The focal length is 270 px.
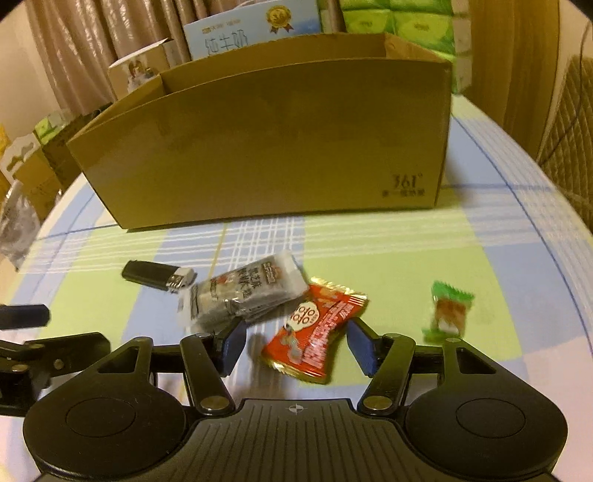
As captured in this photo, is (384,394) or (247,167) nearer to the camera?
(384,394)

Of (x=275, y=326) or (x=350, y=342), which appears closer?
(x=350, y=342)

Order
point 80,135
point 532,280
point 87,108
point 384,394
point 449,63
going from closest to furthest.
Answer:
point 384,394, point 449,63, point 532,280, point 80,135, point 87,108

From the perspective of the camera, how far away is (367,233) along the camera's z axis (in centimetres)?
21.6

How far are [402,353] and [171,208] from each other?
23.7 centimetres

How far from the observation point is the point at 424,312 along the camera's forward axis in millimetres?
164

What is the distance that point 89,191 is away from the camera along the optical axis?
0.380 m

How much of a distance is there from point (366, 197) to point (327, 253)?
57mm

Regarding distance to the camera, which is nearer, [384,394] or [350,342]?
[384,394]

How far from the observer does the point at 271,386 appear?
150mm

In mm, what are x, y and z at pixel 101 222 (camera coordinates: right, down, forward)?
(-262, -46, 306)

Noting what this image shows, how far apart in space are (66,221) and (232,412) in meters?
0.467

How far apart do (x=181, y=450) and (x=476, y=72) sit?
0.799 metres

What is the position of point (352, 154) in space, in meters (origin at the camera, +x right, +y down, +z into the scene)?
(0.041, -0.074, 0.187)

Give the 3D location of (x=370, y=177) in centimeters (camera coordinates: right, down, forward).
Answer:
(5.7, -6.1, 20.2)

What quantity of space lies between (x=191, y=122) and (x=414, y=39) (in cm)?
47.3

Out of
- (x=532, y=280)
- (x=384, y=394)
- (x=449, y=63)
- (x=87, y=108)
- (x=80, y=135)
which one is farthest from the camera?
(x=87, y=108)

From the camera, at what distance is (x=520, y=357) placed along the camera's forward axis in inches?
4.90

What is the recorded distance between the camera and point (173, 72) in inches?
12.18

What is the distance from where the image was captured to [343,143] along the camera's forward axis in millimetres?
181

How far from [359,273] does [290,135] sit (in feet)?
0.357

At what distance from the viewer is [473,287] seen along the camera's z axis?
0.546ft

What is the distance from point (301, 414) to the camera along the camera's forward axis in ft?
0.179
